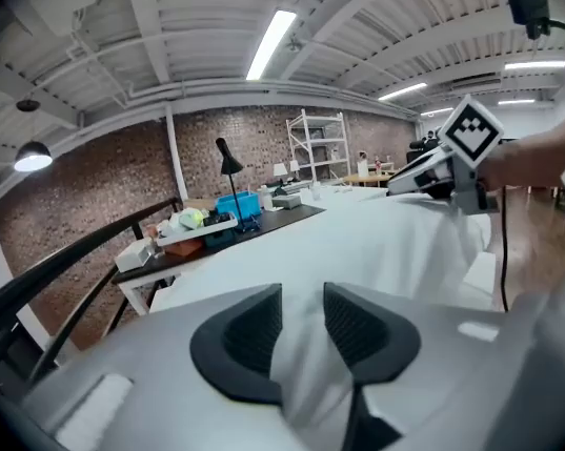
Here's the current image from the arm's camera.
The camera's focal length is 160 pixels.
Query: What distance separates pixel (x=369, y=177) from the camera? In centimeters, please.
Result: 178.4 centimeters
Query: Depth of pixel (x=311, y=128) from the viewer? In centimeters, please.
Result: 303.5 centimeters
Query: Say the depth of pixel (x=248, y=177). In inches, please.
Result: 110.9 inches
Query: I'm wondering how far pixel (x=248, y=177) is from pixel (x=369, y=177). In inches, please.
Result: 80.3 inches
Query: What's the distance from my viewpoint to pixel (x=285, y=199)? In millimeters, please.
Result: 1109 millimeters
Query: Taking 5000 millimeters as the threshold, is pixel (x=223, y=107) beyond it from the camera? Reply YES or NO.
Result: NO
